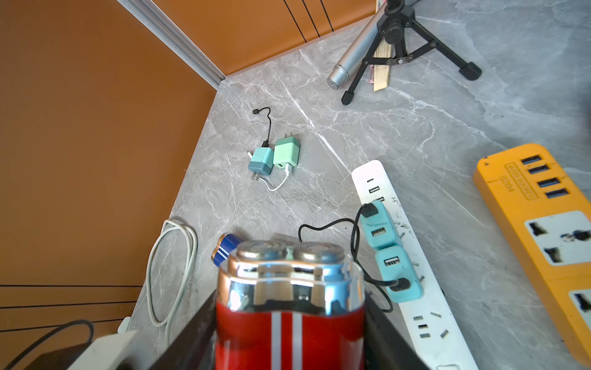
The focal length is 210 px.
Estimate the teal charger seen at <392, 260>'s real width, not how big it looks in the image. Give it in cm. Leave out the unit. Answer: 2.5
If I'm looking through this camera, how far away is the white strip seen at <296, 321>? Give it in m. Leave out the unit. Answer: 0.063
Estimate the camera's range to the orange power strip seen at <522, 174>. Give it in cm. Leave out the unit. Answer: 18.5
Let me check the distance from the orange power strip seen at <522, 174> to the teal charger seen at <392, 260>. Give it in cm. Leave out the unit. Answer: 13.7
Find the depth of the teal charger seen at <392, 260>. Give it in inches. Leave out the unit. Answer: 7.1
